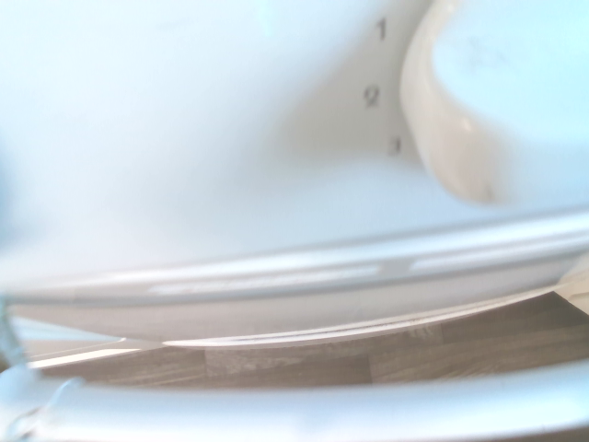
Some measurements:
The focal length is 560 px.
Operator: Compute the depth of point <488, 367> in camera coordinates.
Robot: Approx. 0.958 m.
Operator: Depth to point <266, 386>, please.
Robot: Approx. 0.948 m.
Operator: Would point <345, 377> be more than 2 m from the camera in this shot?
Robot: No.
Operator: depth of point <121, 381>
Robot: Approx. 0.950 m.
